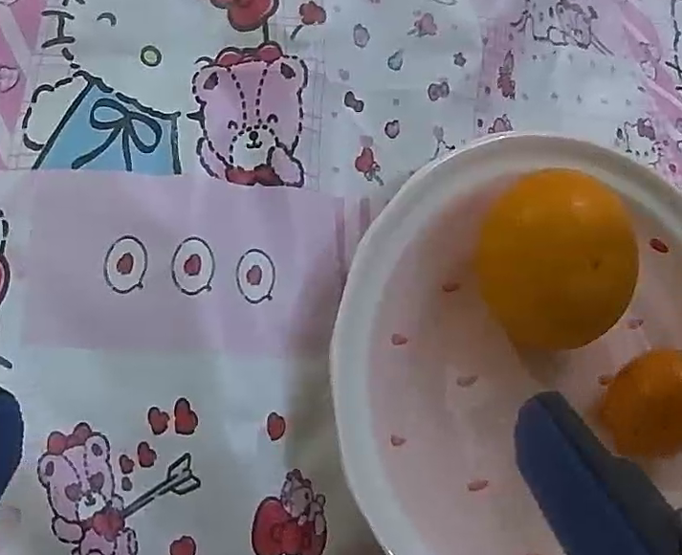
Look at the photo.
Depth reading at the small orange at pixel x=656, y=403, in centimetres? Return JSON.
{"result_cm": 19.1}
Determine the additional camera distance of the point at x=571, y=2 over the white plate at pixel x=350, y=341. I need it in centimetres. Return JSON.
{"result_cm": 8.4}
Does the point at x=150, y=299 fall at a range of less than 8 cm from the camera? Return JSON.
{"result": false}
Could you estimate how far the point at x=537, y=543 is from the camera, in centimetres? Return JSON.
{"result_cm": 19.8}
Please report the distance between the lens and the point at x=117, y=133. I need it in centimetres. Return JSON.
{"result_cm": 19.6}
